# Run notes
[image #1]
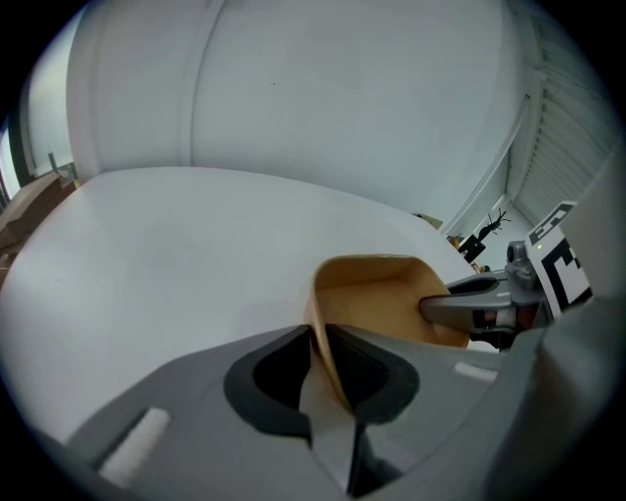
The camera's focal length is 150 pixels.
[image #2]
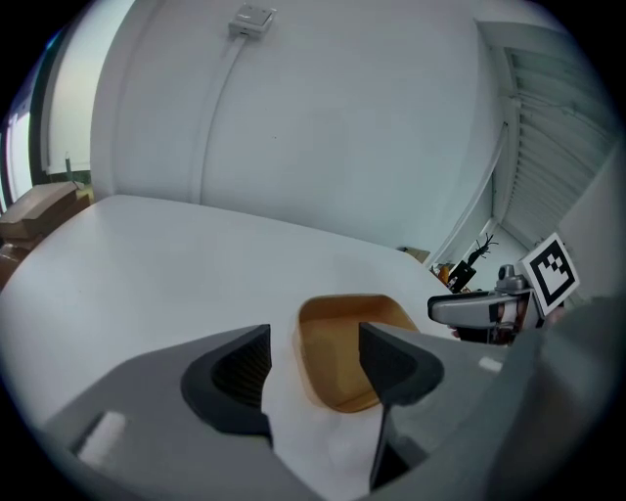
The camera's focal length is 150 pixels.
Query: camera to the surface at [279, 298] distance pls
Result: 21.1 centimetres
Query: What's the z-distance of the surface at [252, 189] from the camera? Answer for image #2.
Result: 37.6 centimetres
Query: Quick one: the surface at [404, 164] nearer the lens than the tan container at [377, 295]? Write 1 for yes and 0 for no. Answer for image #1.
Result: 0
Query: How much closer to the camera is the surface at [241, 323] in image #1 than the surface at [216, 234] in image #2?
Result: 14.9 centimetres
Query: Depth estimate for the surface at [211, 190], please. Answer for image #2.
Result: 33.1 centimetres
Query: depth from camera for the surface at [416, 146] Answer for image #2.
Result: 46.0 centimetres
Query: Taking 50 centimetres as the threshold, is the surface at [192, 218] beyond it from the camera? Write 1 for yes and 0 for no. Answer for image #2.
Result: 0
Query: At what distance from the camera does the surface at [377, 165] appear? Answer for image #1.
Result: 45.3 centimetres
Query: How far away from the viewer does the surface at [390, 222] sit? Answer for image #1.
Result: 36.4 centimetres
